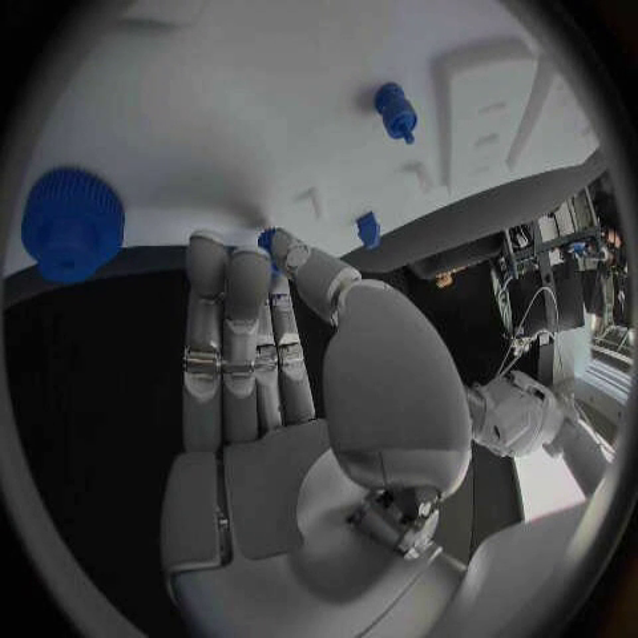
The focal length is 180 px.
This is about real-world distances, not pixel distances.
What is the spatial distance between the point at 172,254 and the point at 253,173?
0.100 m

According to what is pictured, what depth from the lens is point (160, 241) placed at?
93 mm

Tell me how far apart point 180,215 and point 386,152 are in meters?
0.124

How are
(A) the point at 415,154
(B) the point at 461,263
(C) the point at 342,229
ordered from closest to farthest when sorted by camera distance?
(A) the point at 415,154, (C) the point at 342,229, (B) the point at 461,263

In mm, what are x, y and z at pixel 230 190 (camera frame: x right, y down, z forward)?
(-46, -56, 82)

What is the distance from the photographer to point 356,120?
6.0 cm

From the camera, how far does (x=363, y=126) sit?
64mm

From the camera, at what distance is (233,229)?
0.119 meters

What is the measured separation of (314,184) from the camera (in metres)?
0.099

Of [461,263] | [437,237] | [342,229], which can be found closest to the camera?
[342,229]

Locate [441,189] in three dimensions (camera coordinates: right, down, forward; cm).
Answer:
(11.8, -9.6, 12.4)

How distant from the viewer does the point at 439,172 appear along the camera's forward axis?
0.099 metres

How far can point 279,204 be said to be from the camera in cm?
11.0

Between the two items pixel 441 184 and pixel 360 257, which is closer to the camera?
pixel 441 184

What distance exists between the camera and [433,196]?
0.135 meters

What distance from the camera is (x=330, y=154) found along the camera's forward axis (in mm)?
79

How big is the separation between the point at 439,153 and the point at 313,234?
12.4cm

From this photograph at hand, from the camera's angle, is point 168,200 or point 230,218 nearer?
point 168,200

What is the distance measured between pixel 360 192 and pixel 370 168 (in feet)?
0.080

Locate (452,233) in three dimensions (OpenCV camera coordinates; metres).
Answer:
(0.288, -0.144, 0.291)

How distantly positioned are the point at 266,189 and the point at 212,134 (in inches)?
1.78

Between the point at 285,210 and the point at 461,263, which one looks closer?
the point at 285,210
